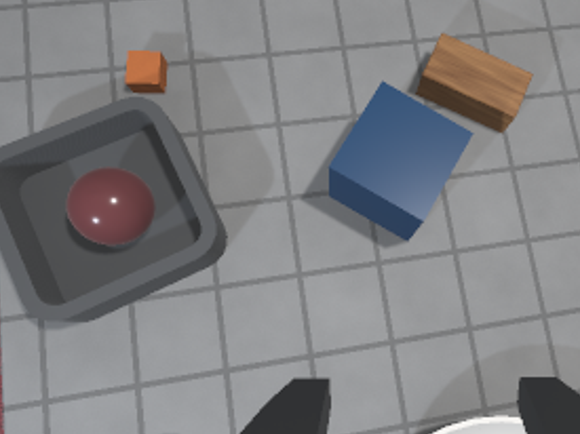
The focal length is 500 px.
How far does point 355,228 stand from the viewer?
1.014 feet

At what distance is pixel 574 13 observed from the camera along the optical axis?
1.087 ft

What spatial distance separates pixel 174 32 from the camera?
349 mm

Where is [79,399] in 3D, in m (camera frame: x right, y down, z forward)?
(-0.114, 0.102, 0.300)

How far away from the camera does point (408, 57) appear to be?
33.3 cm

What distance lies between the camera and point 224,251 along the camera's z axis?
313 millimetres

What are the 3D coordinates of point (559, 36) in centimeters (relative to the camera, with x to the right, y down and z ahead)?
(18.9, -12.7, 32.8)

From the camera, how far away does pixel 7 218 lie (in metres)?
0.300

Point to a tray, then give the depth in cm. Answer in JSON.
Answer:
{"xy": [45, 232], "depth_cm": 32.1}

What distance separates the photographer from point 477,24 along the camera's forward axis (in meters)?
0.335

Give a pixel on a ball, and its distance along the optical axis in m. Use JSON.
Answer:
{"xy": [110, 205], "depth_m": 0.278}

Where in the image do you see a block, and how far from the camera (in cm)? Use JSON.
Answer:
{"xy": [395, 161], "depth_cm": 25.8}

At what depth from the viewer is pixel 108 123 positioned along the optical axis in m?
0.311
